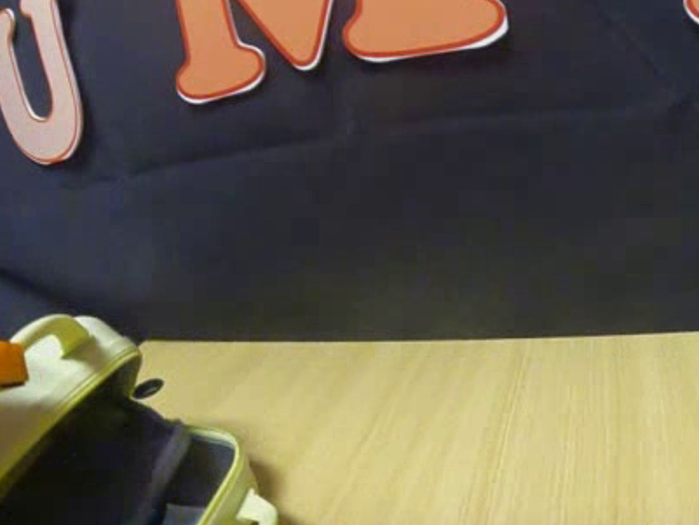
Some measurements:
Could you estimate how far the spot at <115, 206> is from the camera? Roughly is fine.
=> about 72cm
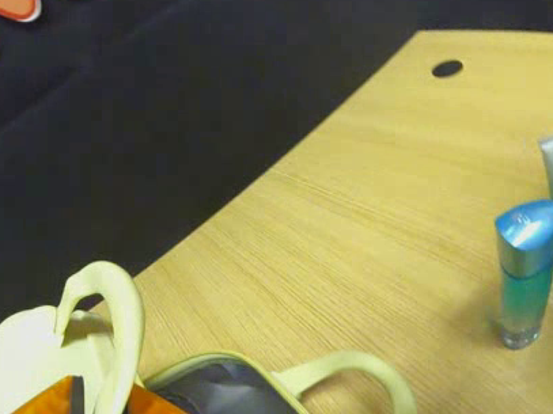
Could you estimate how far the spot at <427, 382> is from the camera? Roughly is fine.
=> about 33cm
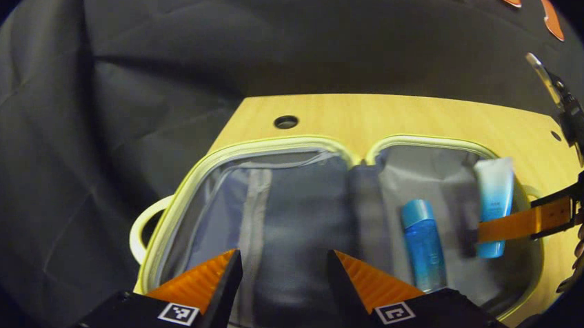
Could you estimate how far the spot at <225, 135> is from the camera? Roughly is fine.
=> about 48cm
